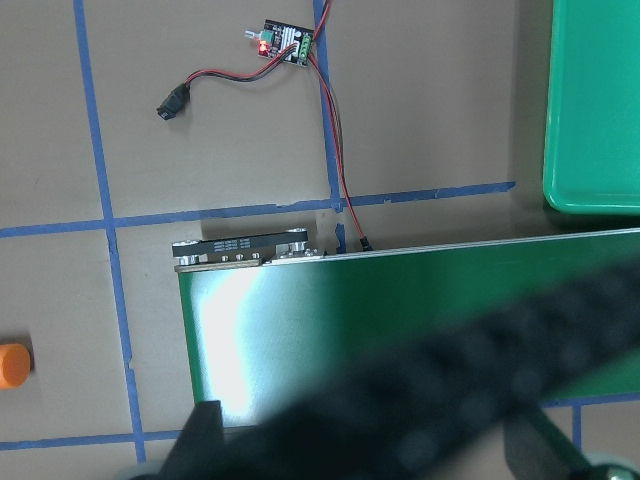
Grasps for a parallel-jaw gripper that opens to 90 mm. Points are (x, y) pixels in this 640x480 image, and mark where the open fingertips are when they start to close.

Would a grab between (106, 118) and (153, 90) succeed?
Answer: No

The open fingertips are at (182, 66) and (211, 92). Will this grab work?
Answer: No

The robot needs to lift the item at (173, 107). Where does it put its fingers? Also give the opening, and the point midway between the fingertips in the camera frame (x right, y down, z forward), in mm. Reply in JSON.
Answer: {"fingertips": [[162, 92], [192, 113]], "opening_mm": 36, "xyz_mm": [-146, -140, 468]}

